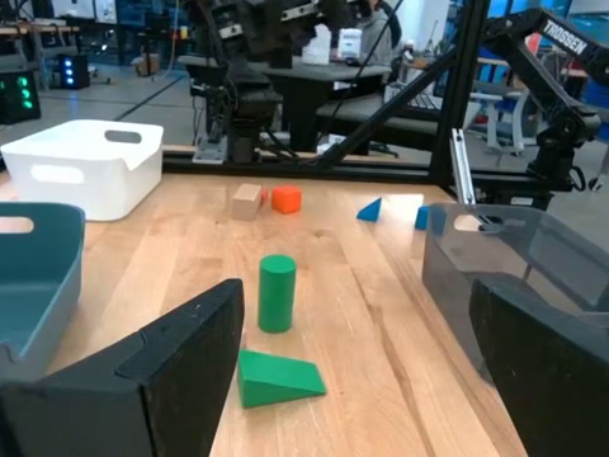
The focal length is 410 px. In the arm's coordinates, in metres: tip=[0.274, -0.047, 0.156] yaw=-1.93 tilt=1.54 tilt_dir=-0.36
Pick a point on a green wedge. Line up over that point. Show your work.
Green wedge: at (278, 373)
Where the gripper would land: below the picture
Error right in the picture ≈ -0.025 m
Error up in the picture ≈ 0.132 m
Picture right, in the arm's axes = (cos(yaw), sin(yaw)) = (cos(-1.93), sin(-1.93)) = (-0.352, -0.936)
Picture up, in the arm's axes = (-sin(yaw), cos(yaw)) = (0.936, -0.352)
Move = error right · picture right + error up · picture up = -0.025 · (-0.352, -0.936) + 0.132 · (0.936, -0.352) = (0.132, -0.023) m
Goal = tip + move = (0.274, -0.047) + (0.132, -0.023) = (0.406, -0.070) m
Distance to move = √(0.132² + (-0.023)²) = 0.134 m
Lined up already (within 0.02 m)? 0.134 ≥ 0.02, so no
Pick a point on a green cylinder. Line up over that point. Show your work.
Green cylinder: at (277, 292)
Where the gripper would land: below the picture
Error right in the picture ≈ -0.032 m
Error up in the picture ≈ 0.191 m
Picture right, in the arm's axes = (cos(yaw), sin(yaw)) = (cos(-1.93), sin(-1.93)) = (-0.352, -0.936)
Picture up, in the arm's axes = (-sin(yaw), cos(yaw)) = (0.936, -0.352)
Move = error right · picture right + error up · picture up = -0.032 · (-0.352, -0.936) + 0.191 · (0.936, -0.352) = (0.190, -0.037) m
Goal = tip + move = (0.274, -0.047) + (0.190, -0.037) = (0.464, -0.084) m
Distance to move = √(0.190² + (-0.037)²) = 0.194 m
Lined up already (within 0.02 m)? 0.194 ≥ 0.02, so no
